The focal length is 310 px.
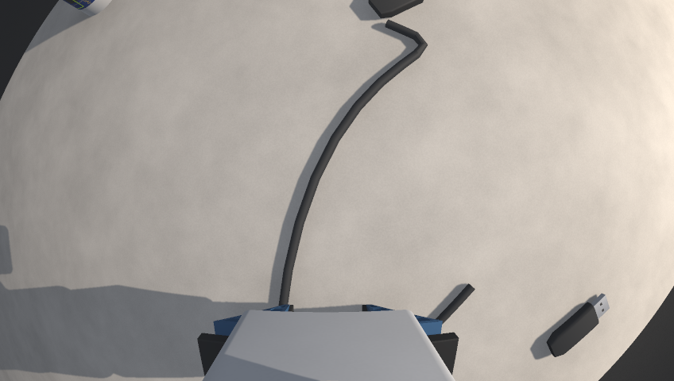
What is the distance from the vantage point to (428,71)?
5.99 inches

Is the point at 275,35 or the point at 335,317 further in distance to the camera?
the point at 275,35

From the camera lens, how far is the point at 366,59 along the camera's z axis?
15.6cm

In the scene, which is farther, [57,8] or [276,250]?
[57,8]

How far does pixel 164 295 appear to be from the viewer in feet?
0.556

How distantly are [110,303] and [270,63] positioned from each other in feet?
0.677

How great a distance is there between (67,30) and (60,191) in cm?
16.2

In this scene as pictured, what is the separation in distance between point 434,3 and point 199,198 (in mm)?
180

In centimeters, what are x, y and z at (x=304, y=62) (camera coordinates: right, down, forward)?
(-1.8, -7.1, 16.0)

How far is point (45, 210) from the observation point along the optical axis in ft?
0.616

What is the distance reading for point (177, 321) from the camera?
0.552 feet

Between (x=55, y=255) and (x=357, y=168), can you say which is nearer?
(x=357, y=168)

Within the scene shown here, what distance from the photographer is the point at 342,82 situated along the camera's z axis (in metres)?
0.157

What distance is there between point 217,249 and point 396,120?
0.122m

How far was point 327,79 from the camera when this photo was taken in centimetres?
15.8

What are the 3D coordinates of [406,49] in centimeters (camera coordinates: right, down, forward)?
(3.8, -7.7, 15.4)

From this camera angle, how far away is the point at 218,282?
0.540ft

